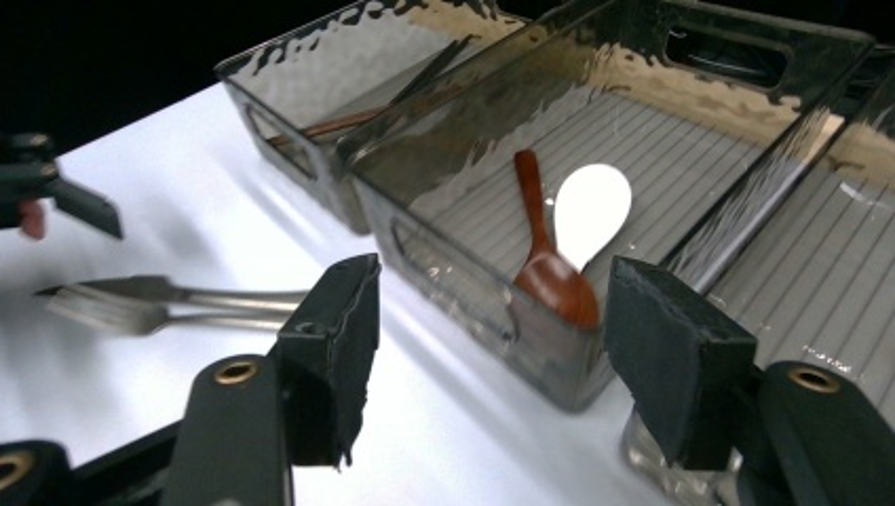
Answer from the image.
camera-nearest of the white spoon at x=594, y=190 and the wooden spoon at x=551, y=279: wooden spoon
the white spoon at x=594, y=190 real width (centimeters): 5.7
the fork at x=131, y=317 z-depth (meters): 0.284
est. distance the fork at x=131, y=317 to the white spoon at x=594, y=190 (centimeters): 29.6
